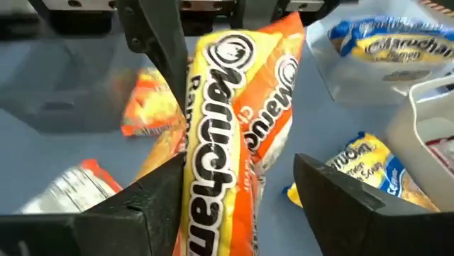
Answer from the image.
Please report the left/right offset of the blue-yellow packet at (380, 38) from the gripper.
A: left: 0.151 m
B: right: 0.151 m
B
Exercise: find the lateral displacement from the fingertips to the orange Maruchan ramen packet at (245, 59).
Left: 0.003 m
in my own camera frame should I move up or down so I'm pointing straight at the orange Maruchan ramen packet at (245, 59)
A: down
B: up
B
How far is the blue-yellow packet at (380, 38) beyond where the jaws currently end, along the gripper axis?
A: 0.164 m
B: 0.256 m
A
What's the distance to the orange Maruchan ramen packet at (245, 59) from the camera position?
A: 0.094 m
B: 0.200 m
A
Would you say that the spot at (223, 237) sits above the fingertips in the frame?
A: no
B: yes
A
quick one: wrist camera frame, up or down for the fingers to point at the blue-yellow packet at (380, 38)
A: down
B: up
B
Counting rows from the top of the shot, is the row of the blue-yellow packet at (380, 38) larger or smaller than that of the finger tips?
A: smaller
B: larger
A
